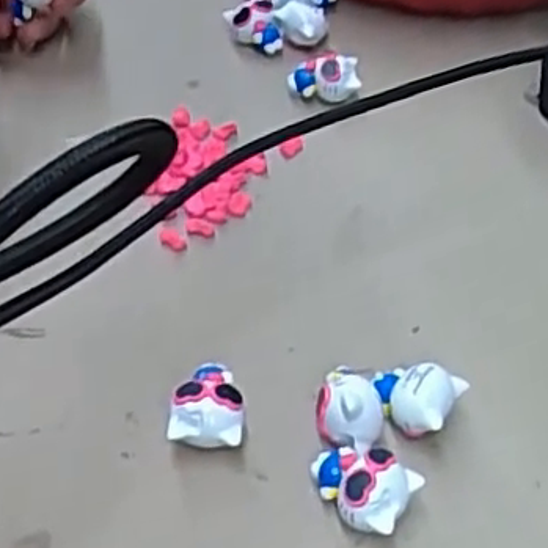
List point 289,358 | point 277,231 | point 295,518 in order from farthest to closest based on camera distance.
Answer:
1. point 277,231
2. point 289,358
3. point 295,518

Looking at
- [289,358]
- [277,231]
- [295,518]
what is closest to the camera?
[295,518]

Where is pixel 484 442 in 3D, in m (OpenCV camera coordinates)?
(0.075, 0.060, 0.356)

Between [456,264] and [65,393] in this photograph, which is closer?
[65,393]

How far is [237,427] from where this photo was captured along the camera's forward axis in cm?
34.4

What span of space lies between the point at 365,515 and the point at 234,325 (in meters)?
0.098

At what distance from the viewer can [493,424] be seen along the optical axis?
361 mm

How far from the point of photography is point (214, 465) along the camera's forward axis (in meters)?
0.347

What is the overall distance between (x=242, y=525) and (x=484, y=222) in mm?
175

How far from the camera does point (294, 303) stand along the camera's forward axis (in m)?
0.395

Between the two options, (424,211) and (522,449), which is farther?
(424,211)

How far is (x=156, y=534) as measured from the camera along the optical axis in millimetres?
330

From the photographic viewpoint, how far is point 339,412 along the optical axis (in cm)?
33.7

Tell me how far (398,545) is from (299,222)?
0.505ft

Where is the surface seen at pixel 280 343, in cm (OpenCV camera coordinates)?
(0.2, 2.6, 38.0)

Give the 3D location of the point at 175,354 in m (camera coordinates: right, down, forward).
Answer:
(-0.037, 0.030, 0.378)

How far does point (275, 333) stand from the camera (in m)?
0.383

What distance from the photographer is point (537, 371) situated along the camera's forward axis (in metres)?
0.377

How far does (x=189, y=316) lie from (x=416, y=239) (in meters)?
0.103

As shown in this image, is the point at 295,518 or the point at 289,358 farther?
the point at 289,358

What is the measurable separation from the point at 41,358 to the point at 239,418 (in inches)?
3.29

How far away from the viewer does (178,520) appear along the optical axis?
13.14 inches

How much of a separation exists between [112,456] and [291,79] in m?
0.222
